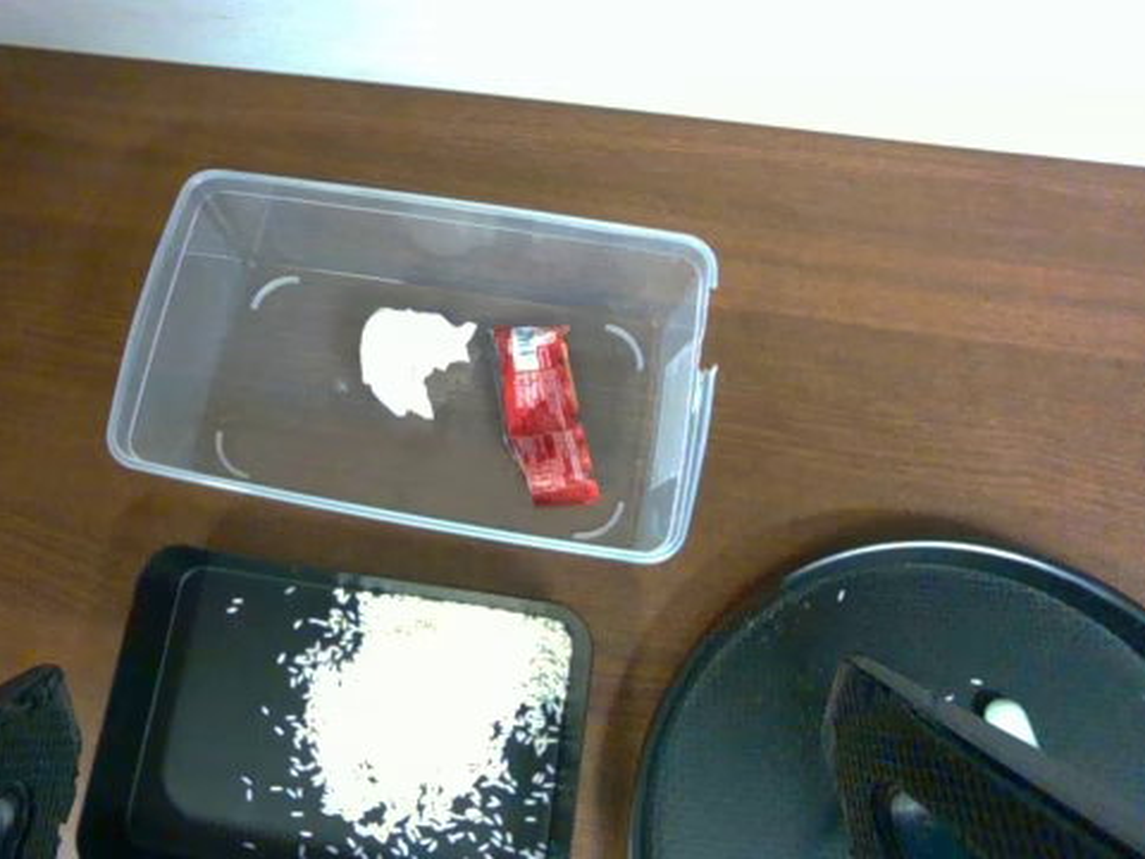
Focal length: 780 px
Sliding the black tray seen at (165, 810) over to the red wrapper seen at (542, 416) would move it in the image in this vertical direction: up.
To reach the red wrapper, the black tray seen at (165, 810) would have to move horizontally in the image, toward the right.
